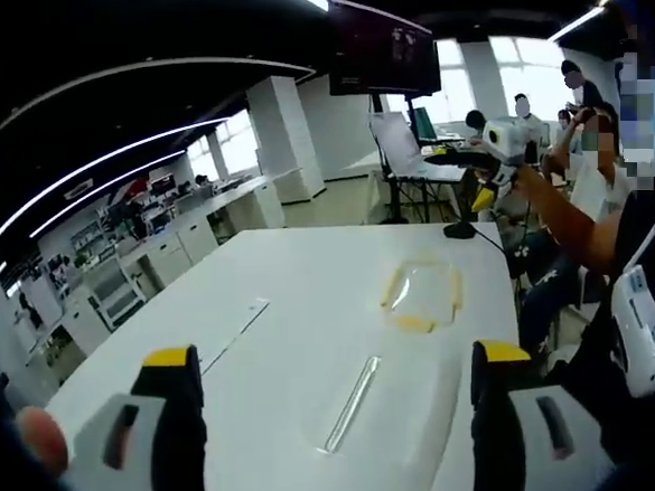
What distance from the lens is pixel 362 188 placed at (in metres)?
4.239

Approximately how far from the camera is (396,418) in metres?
0.255

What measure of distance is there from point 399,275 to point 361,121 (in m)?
4.597

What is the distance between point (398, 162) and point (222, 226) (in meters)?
3.436

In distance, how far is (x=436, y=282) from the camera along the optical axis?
484 millimetres

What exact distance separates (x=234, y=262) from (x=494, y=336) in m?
0.888

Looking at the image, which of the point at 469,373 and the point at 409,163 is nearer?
the point at 469,373

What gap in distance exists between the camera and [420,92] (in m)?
0.817

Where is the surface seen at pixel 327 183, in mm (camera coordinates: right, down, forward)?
(-4, -1418, 5320)

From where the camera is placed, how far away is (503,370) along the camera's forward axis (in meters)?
0.060

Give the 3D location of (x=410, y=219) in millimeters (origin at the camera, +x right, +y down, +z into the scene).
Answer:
(943, -291, 2566)

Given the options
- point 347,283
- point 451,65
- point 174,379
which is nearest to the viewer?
point 174,379

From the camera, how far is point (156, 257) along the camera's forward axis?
1.839m

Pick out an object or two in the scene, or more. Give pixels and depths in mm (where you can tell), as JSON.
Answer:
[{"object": "test tube", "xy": [354, 405], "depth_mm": 295}, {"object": "person", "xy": [597, 239]}, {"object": "clear plastic storage box", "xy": [422, 296]}, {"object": "black stand", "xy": [459, 230], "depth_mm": 617}, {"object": "white table", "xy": [306, 273], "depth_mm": 678}, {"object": "monitor", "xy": [384, 47], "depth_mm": 594}]

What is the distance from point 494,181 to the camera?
30.0 centimetres

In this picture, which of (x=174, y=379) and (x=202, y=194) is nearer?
(x=174, y=379)

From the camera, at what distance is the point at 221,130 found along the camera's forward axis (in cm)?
523.5

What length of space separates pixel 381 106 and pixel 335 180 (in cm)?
467.0
